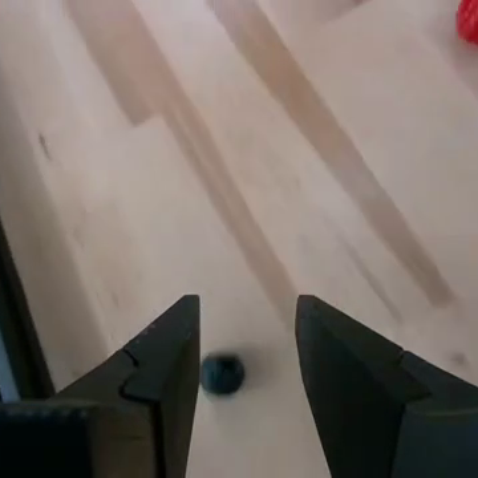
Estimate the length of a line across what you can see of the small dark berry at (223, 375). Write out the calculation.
Real span ≈ 1.3 cm
Edge pixels: (223, 353), (223, 396)
Apparent span = 396 - 353 = 43 px
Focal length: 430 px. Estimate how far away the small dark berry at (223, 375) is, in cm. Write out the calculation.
Depth = focal length · real span / apparent span = 430 · 1.3 / 43 = 13.0 cm
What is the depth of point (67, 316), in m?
0.166
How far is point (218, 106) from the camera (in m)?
0.172
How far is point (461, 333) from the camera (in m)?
0.131
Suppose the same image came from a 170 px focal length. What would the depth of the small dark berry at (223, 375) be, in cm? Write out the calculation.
Depth = focal length · real span / apparent span = 170 · 1.3 / 43 = 5.1 cm
